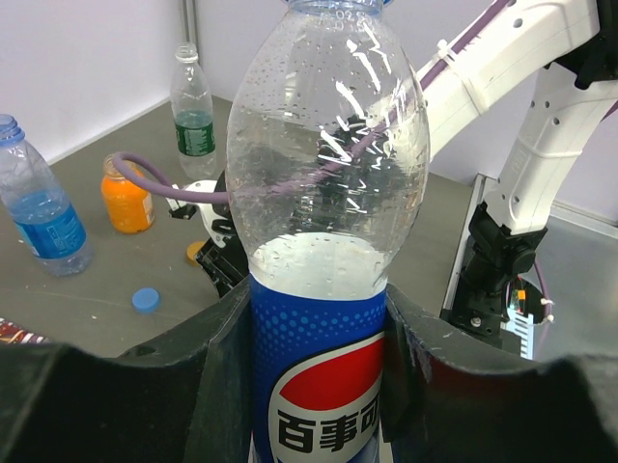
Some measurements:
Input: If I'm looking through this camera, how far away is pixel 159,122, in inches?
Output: Approximately 31.8 inches.
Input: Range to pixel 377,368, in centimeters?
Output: Estimated at 10.5 centimeters.
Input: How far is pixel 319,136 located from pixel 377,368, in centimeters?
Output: Looks like 6.5 centimeters.
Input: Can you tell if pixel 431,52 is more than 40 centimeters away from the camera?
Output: Yes
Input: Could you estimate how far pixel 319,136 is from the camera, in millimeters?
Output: Roughly 85 millimeters from the viewpoint.
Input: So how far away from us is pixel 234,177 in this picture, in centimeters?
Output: Pixel 234,177 sits about 9.6 centimeters away.
